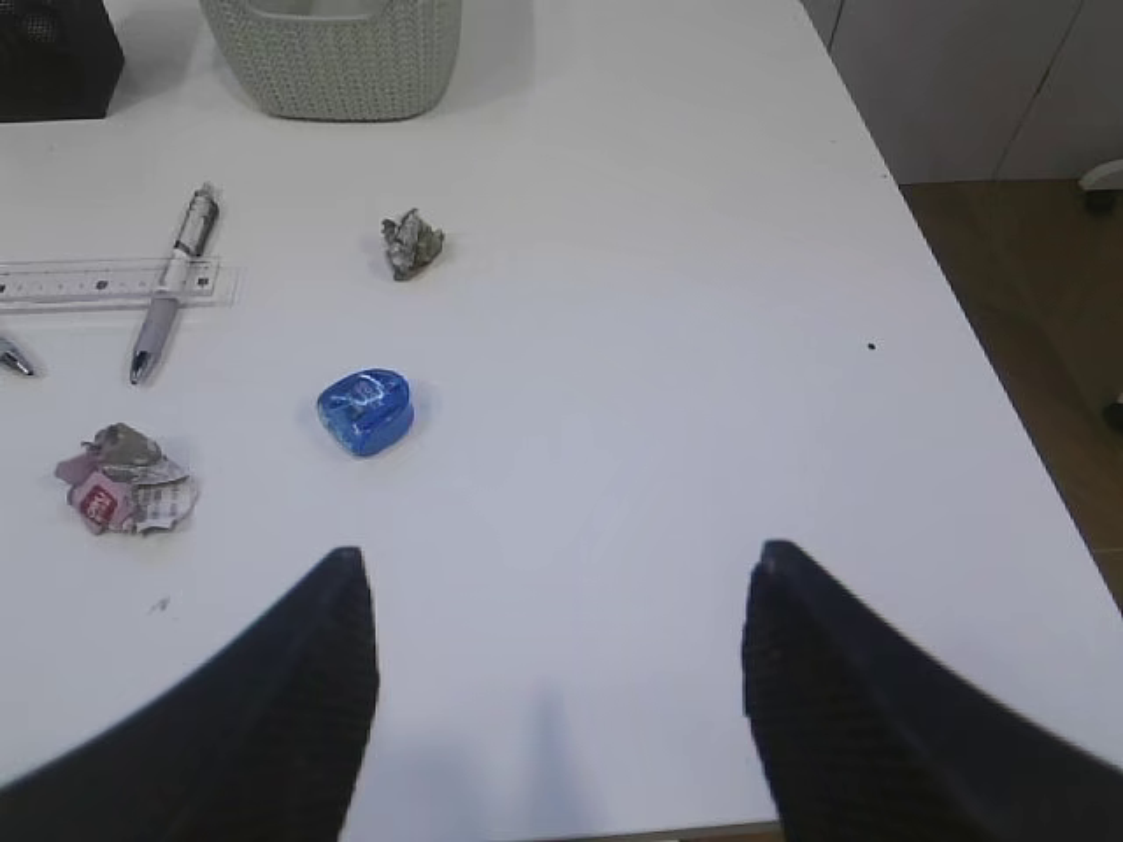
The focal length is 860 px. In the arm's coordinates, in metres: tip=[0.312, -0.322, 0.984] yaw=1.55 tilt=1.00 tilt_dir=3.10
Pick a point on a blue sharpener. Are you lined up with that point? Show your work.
Blue sharpener: pixel (364, 411)
Going straight down, the gripper lands at: (532, 795)
Gap right in the picture ≈ -0.075 m
Gap up in the picture ≈ 0.158 m
Picture right, in the arm's axes = (cos(yaw), sin(yaw)) = (cos(1.55), sin(1.55)) = (0.021, 1.000)
Picture up, in the arm's axes = (-sin(yaw), cos(yaw)) = (-1.000, 0.021)
Move = gap right · picture right + gap up · picture up = -0.075 · (0.021, 1.000) + 0.158 · (-1.000, 0.021) = (-0.160, -0.072) m
Target = tip + move = (0.312, -0.322) + (-0.160, -0.072) = (0.152, -0.394) m
Distance to move = √((-0.160)² + (-0.072)²) = 0.175 m
Lined up (within 0.02 m)? 0.175 ≥ 0.02, so no
